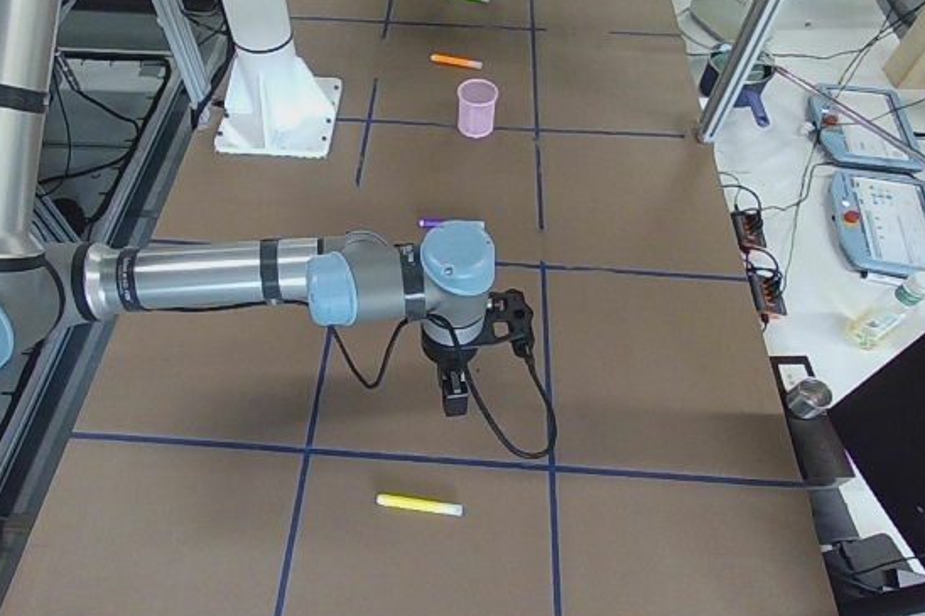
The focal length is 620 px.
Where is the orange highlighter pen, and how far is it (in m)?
(438, 58), 1.614 m
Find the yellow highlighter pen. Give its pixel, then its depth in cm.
(394, 502), 97.1 cm
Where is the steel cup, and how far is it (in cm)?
(811, 397), 110.0 cm
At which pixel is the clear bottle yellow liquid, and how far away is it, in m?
(870, 328), 1.210 m
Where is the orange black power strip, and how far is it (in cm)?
(767, 286), 129.0 cm
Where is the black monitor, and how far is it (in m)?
(902, 431), 0.860 m
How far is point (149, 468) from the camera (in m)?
1.01
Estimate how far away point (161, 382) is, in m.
1.10
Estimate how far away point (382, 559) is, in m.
0.93
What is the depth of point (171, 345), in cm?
113.7
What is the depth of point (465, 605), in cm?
89.5
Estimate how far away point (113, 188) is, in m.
2.34
